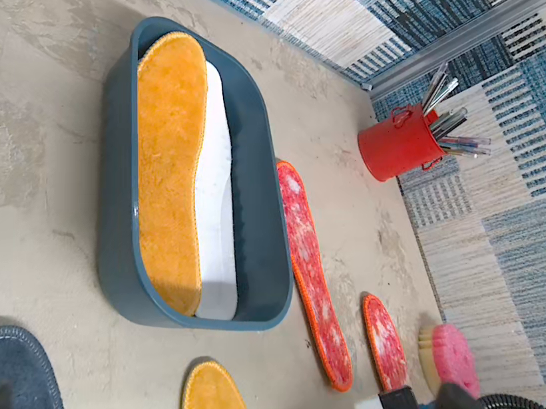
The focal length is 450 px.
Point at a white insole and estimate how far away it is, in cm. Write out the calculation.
Pixel: (214, 200)
Edge pixels: (214, 67), (216, 318)
Apparent size = sqrt((216 - 214)^2 + (318 - 67)^2) = 251 px
Physical size ≈ 21.9 cm
Depth = focal length * physical size / apparent size = 450 * 21.9 / 251 = 39.3 cm
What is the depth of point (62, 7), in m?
0.40
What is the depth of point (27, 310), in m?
0.28
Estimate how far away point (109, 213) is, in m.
0.32
